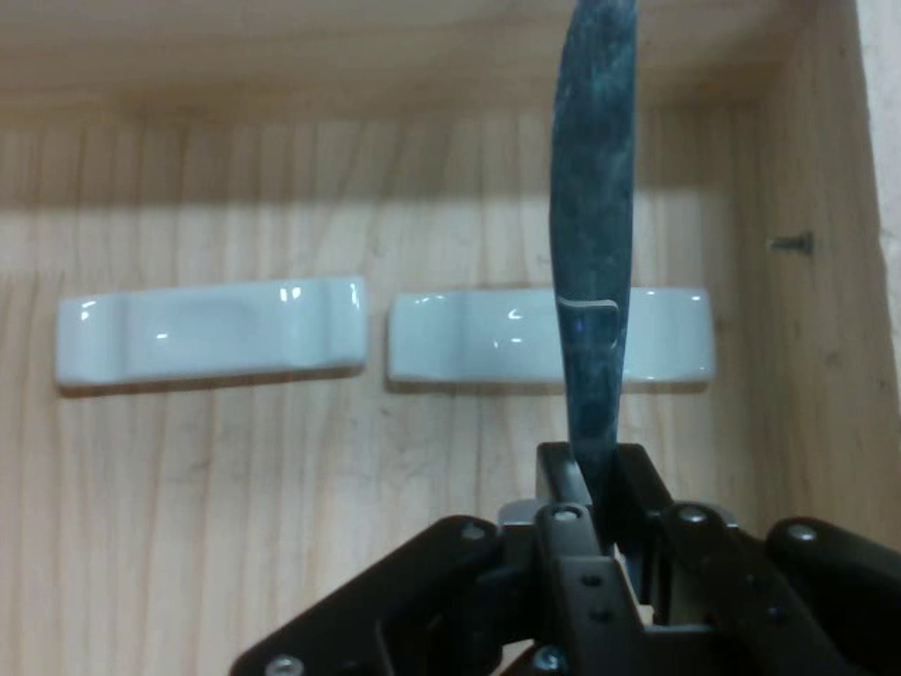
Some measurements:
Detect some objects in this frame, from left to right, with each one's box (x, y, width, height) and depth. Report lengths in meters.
white ceramic chopstick rest: [56, 277, 311, 109], 0.308 m
white ceramic chopstick rest: [389, 287, 326, 96], 0.301 m
metal screw: [462, 522, 24, 19], 0.134 m
metal screw: [553, 507, 27, 14], 0.141 m
metal screw: [679, 506, 28, 18], 0.138 m
metal screw: [767, 231, 47, 25], 0.267 m
metal screw: [787, 524, 31, 18], 0.132 m

